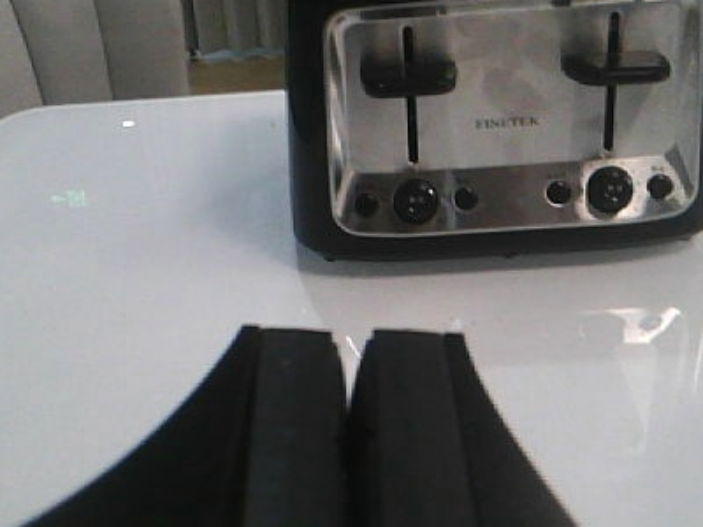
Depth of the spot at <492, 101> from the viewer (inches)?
19 inches
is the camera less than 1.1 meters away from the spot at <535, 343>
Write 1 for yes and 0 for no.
1
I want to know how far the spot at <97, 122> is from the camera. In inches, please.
34 inches
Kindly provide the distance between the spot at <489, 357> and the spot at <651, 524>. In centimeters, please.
13 centimeters
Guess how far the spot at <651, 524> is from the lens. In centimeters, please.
34 centimeters
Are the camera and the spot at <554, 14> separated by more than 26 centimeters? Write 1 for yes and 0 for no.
1
